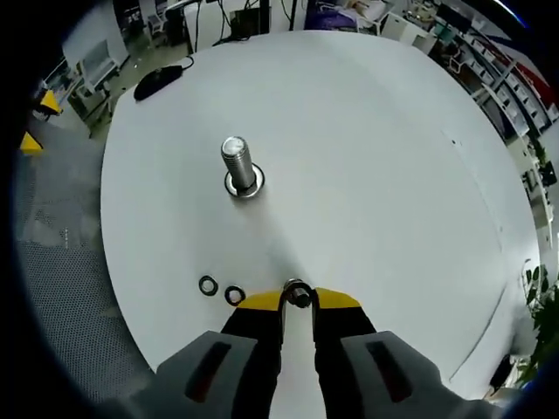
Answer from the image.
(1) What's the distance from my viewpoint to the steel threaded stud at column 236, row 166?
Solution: approx. 127 mm
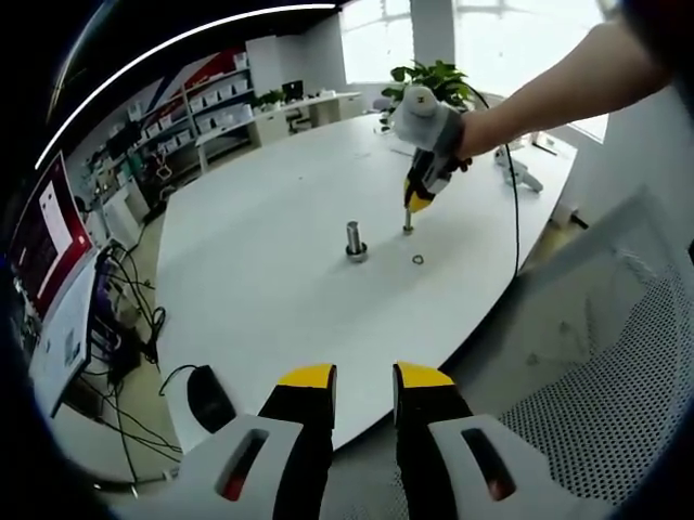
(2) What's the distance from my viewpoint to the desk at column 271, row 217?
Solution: approx. 506 mm
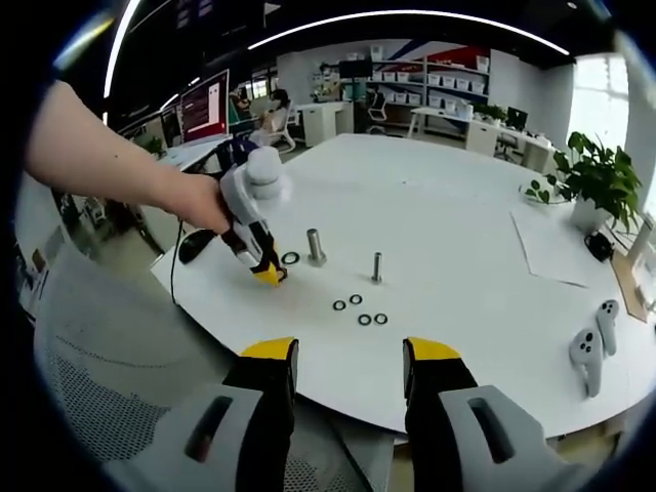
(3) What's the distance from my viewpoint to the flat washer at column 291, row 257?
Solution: approx. 403 mm
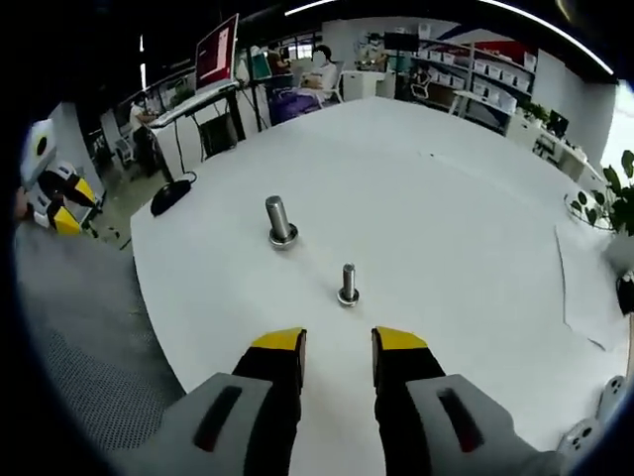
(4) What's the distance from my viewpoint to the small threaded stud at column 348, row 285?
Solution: approx. 185 mm
